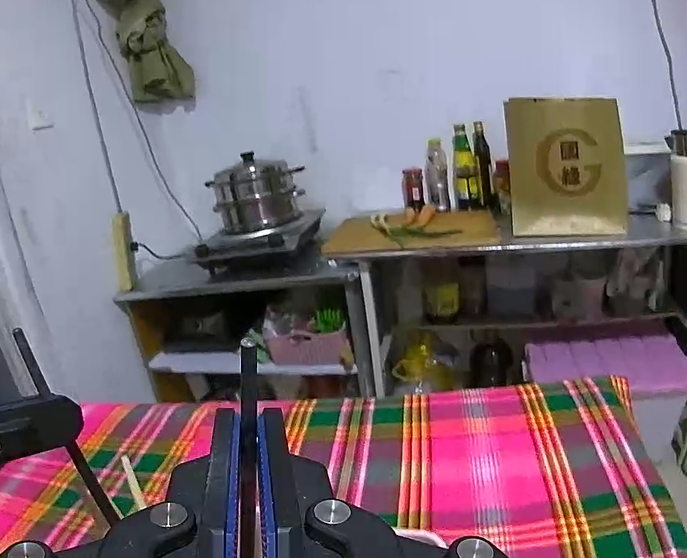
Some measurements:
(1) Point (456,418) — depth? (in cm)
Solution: 49.8cm
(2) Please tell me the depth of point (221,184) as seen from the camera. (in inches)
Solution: 49.5in
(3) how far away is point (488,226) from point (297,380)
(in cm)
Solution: 80.0cm
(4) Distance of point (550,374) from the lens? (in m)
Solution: 1.164m
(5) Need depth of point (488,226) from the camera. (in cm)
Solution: 114.1cm
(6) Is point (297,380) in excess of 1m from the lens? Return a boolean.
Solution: true
